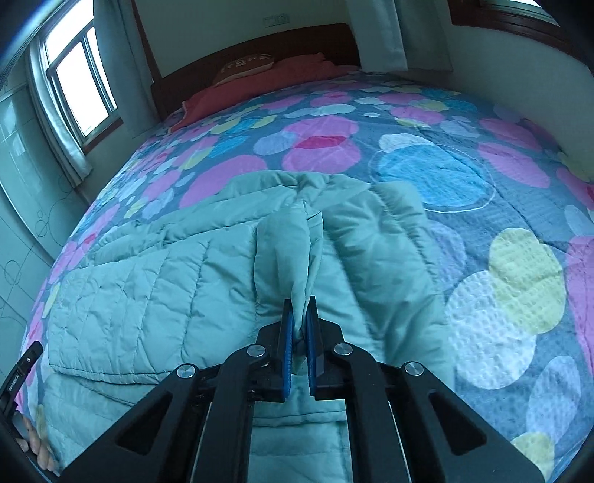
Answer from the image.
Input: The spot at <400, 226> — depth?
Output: The spot at <400, 226> sits about 15.6 cm away.
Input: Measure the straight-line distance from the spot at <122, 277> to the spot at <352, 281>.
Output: I'd say 23.2 cm.
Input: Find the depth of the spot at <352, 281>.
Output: 14.8 cm.
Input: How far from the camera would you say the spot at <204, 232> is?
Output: About 22.7 cm.
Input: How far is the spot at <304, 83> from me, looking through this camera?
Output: Depth: 89.3 cm.
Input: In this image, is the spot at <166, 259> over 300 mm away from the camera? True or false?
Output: false
